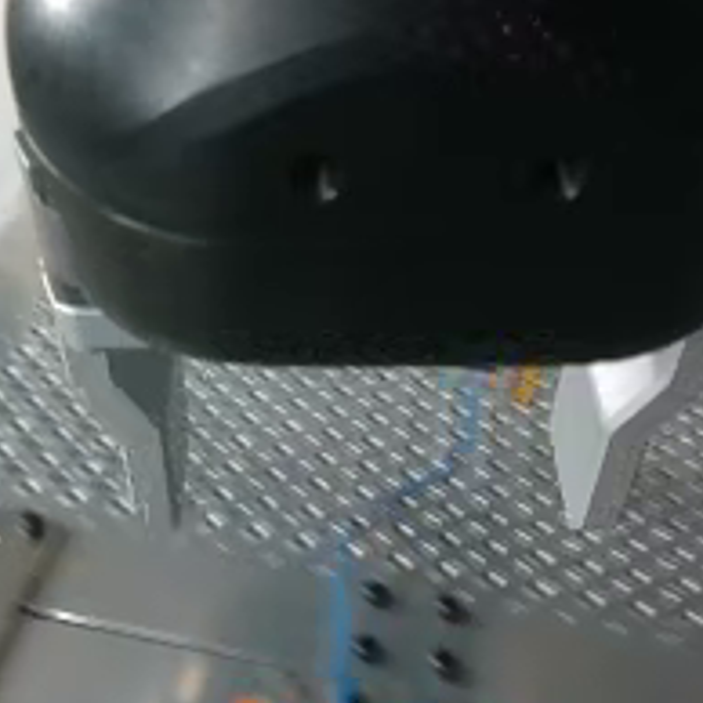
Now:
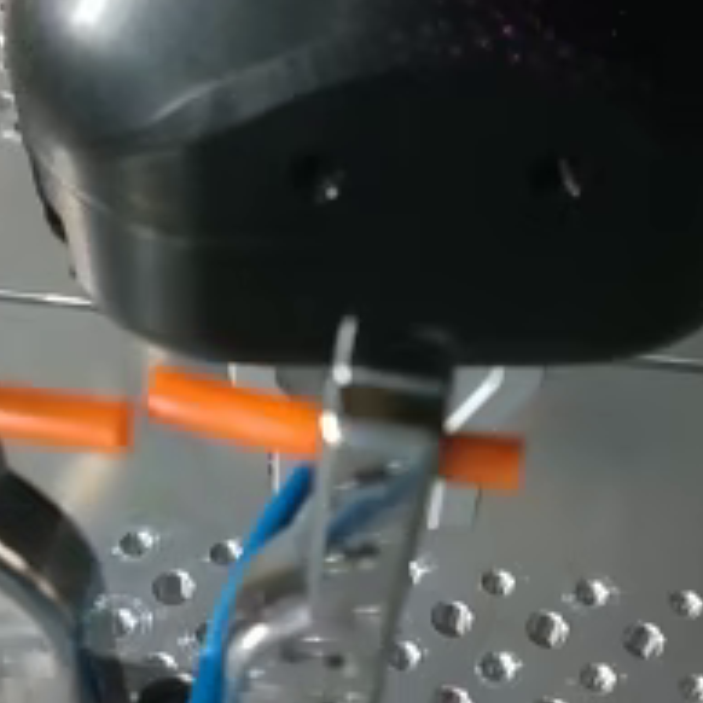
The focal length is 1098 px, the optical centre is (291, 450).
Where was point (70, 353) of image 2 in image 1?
[196, 683]
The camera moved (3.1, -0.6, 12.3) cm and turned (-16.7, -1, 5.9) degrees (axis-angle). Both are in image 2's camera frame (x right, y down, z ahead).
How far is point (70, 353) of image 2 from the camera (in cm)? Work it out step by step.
Same point in image 1: (196, 683)
Lens distortion: small
Without the rotation = (196, 683) rotated by (16.7, 1, -5.9) degrees = (225, 367)
Disparity in x = 225 − 70 = 155 px
Pixels from centre = 225 − 291 = -66 px
Depth = (focal length × move right − pixels from centre × move ahead) ÷ disparity = (1098 × 3.1 − (-66) × 12.3) ÷ 155 = (3403.8 − (-811.8)) ÷ 155 = 4215.6 ÷ 155 = 27.2 cm
